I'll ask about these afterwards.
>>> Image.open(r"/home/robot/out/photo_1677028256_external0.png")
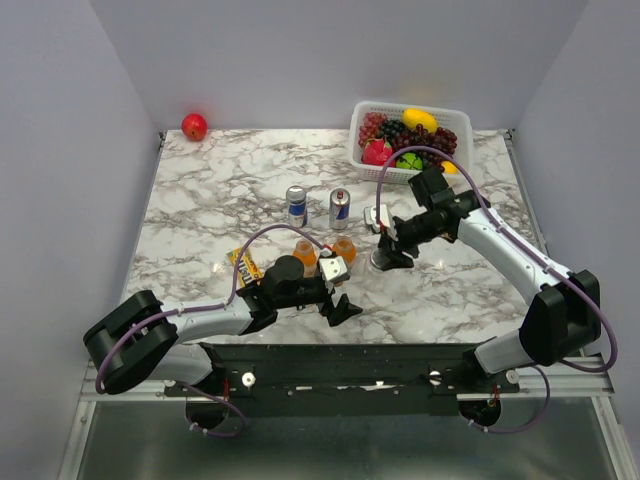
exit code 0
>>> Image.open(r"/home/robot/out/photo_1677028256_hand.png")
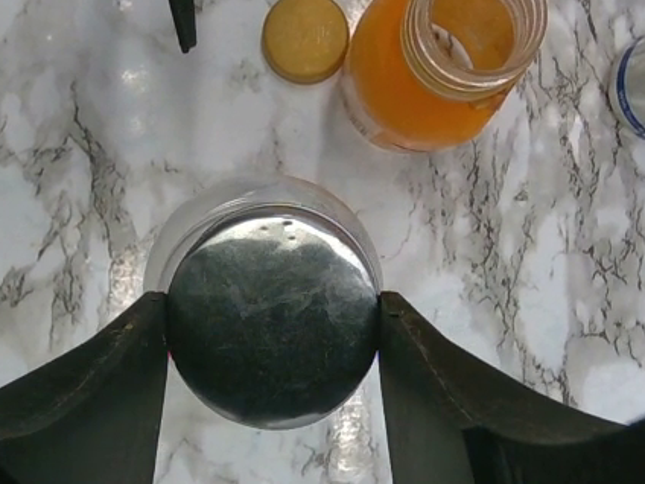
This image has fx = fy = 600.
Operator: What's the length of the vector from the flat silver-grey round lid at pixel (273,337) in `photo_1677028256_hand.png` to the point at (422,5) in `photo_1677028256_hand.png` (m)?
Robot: 0.101 m
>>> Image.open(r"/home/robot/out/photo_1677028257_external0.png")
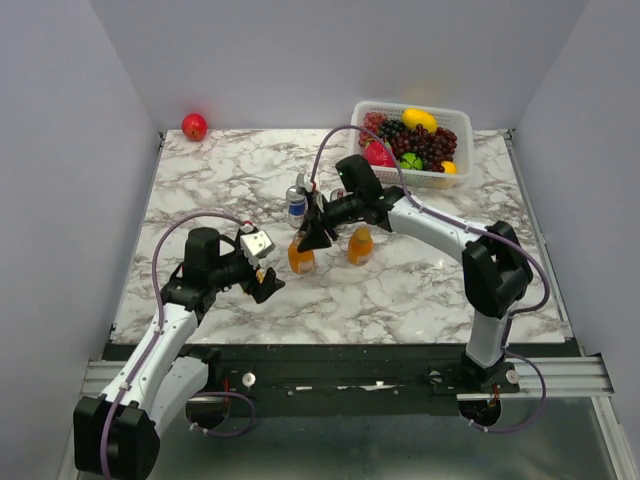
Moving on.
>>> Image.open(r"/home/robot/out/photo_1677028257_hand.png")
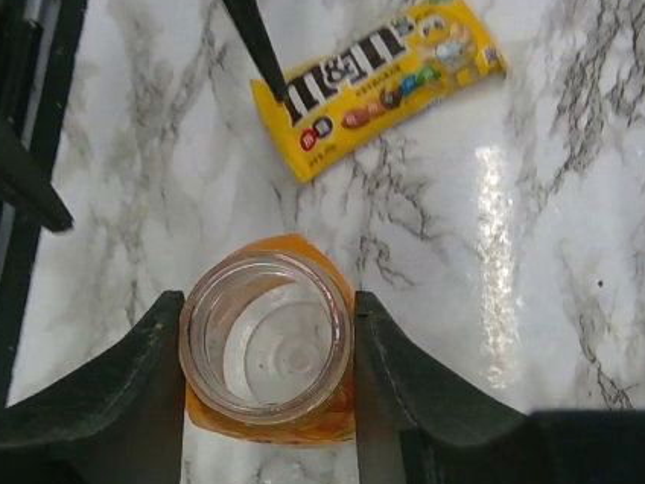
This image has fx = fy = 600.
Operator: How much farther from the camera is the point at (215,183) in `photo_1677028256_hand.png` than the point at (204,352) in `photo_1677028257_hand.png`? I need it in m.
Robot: 0.148 m
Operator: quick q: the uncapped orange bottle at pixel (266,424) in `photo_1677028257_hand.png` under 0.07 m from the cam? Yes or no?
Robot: no
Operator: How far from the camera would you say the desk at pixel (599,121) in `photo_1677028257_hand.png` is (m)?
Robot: 0.299 m
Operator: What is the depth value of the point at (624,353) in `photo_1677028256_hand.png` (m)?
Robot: 0.297 m
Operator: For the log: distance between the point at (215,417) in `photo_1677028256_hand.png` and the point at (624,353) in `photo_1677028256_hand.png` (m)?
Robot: 0.202 m
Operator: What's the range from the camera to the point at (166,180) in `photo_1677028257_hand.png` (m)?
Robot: 0.339 m
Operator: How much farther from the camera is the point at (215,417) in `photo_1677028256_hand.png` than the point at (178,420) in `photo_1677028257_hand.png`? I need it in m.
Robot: 0.182 m
